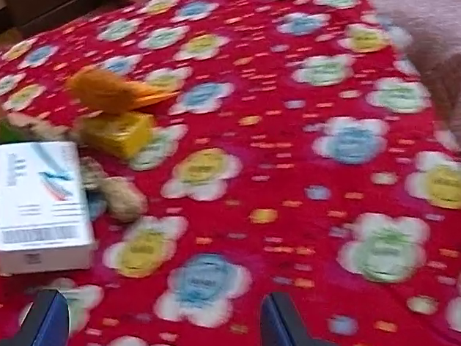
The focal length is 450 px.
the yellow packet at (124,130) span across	3 cm.
